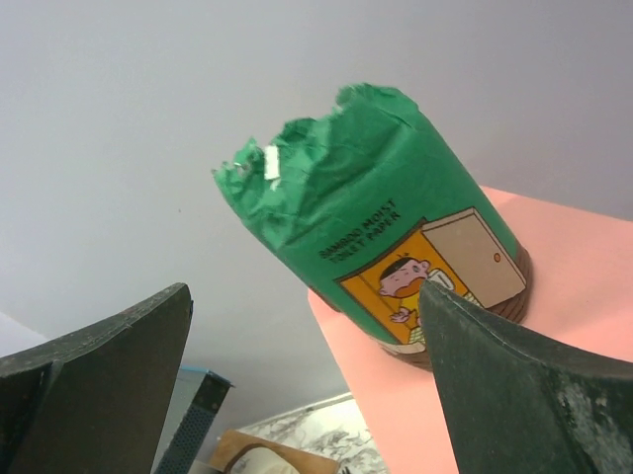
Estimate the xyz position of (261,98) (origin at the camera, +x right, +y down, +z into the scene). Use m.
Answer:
(-0.069, -0.168, 0.462)

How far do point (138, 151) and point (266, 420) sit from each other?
27.36 inches

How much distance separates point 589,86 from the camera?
388mm

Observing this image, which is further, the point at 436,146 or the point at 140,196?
the point at 140,196

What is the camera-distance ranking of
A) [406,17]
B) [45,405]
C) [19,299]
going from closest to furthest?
[45,405], [406,17], [19,299]

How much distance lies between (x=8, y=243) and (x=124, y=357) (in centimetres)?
79.5

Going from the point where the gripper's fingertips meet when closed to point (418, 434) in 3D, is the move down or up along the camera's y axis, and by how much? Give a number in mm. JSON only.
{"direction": "down", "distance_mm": 80}

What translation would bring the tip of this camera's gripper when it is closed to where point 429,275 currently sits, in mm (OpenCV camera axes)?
(58, -3, 33)

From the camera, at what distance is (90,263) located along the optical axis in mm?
694

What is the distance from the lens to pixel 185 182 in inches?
21.79

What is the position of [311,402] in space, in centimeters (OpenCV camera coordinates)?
(-1.8, 36.0, 85.2)

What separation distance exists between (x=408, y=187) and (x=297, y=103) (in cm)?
32.8

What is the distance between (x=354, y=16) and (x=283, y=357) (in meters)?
0.604

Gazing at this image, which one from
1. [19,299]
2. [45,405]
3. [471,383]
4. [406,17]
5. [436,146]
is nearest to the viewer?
[45,405]

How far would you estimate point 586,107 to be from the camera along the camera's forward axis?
15.73 inches

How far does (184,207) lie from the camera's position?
58.0 cm

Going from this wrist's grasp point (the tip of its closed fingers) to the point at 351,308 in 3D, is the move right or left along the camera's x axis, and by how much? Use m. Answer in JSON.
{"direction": "right", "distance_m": 0.023}

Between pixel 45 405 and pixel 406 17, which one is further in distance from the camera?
pixel 406 17

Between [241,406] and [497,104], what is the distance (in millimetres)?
819

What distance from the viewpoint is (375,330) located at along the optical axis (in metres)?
0.207

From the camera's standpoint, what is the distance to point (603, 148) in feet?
1.380

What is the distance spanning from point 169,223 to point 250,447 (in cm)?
46.8

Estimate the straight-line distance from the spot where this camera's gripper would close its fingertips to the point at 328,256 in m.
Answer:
0.034

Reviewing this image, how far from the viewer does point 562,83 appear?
1.284 ft

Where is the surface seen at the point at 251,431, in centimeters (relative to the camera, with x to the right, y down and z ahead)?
(-16.6, 47.2, 94.7)

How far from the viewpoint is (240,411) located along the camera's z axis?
92.4cm

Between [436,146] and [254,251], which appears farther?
[254,251]
